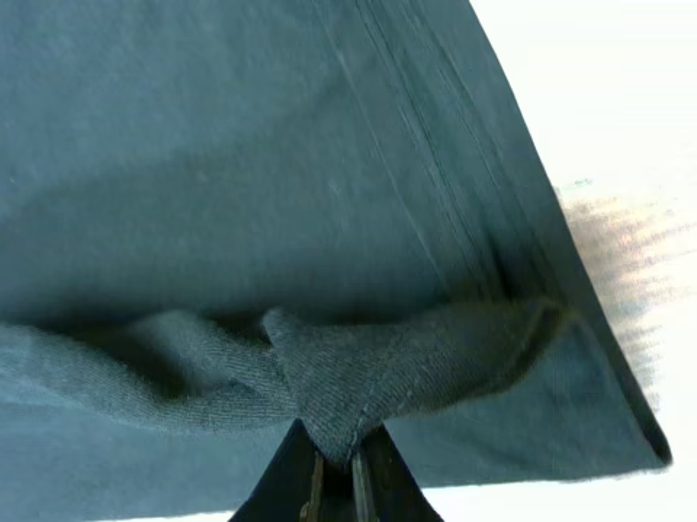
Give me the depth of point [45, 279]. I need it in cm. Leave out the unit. 23.5
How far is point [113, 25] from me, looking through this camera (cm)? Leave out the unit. 19.6
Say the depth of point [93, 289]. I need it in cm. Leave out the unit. 22.6
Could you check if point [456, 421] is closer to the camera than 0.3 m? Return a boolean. True
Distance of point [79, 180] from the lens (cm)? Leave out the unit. 21.8
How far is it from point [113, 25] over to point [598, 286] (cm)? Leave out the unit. 21.7
